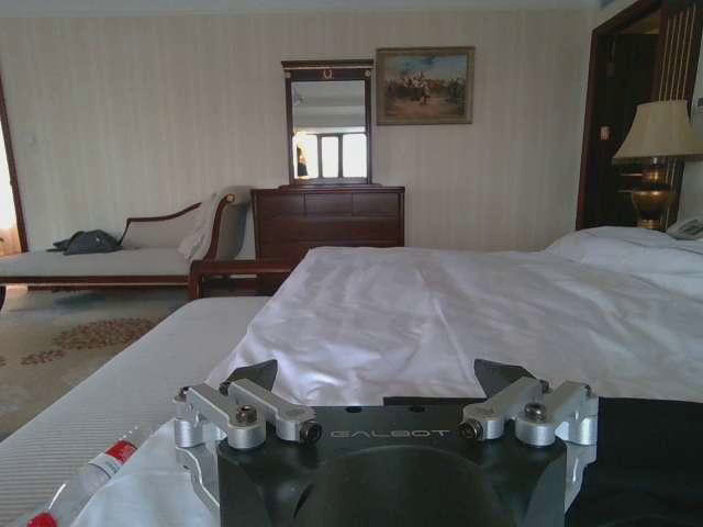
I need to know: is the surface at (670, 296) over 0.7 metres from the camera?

Yes

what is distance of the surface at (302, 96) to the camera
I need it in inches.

Around 138.4 inches

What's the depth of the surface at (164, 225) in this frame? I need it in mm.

Around 3624 millimetres

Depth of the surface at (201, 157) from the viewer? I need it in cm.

Around 363.8 centimetres

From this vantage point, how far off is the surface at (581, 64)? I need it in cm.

Around 351.6 centimetres

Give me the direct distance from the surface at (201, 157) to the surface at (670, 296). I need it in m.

Around 3.464 metres

